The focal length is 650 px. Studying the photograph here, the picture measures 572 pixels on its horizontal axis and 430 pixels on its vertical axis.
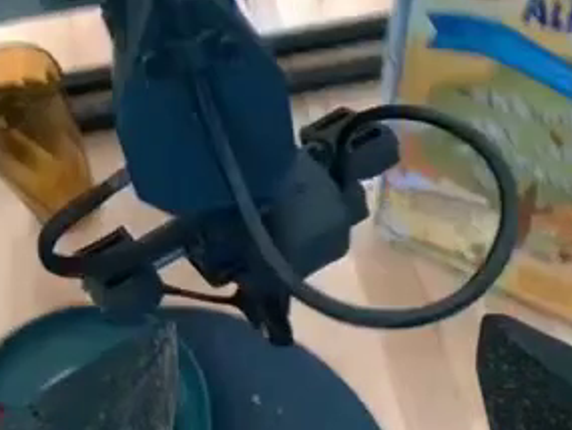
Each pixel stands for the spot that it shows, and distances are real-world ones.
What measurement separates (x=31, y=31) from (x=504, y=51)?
22.68 inches

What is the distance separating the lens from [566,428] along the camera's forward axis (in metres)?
0.080

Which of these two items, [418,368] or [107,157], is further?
[107,157]

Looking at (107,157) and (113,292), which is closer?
(113,292)

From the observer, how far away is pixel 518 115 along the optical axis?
0.408 meters

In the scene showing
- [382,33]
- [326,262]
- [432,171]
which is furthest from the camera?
[382,33]

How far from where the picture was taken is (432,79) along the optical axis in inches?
16.47

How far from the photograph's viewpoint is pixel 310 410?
19.59 inches

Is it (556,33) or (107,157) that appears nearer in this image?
(556,33)

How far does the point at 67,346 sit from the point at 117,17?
1.129 feet

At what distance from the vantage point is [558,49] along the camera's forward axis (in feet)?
1.171

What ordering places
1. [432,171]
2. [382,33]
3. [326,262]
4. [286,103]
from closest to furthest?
[286,103], [326,262], [432,171], [382,33]

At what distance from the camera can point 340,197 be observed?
0.966ft

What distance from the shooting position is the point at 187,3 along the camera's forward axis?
0.198m

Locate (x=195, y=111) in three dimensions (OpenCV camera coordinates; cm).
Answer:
(-3.0, -3.3, 21.2)

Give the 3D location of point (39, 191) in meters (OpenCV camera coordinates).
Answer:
(-0.211, -0.019, 0.548)

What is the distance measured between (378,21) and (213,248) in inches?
18.67

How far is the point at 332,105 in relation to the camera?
2.223 ft

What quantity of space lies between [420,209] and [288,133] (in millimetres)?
324

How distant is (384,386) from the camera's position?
20.06 inches

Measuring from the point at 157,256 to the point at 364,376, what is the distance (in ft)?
0.831

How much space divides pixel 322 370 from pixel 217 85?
35.1cm

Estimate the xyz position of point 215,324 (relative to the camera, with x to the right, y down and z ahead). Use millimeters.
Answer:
(-59, 92, 540)
